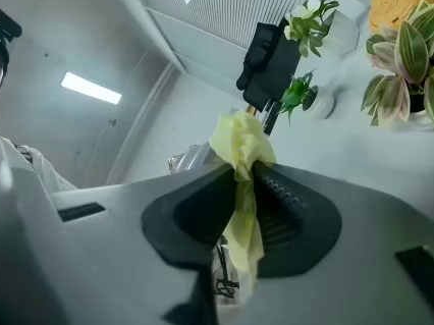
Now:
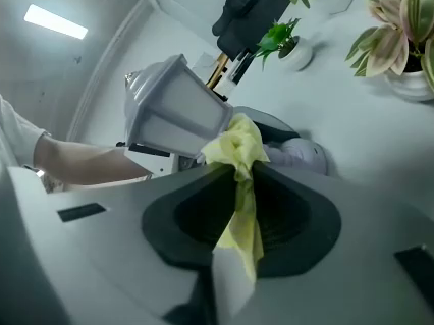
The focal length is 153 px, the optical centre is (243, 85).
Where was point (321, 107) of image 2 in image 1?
[351, 153]
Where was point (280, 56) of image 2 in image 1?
[304, 108]
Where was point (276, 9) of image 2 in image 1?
[291, 54]
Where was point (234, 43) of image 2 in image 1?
[259, 94]
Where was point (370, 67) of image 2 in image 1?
[381, 117]
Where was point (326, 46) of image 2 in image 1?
[344, 89]
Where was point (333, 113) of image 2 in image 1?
[363, 158]
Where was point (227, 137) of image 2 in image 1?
moved
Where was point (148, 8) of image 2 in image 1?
[175, 72]
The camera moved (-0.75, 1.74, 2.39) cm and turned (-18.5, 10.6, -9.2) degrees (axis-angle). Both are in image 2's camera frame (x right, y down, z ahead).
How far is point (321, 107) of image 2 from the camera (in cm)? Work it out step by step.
Match in image 1: (351, 153)
Lens distortion: too large to triangulate
Depth ≈ 18.5 cm
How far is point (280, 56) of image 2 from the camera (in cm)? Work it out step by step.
Match in image 1: (304, 108)
Lens distortion: small
With the camera's turn undone = (304, 108) rotated by (18.5, -10.6, 9.2) degrees = (273, 65)
Shift in y = 65 − 56 = 9 px, too small to triangulate
Depth ≈ 27.4 cm
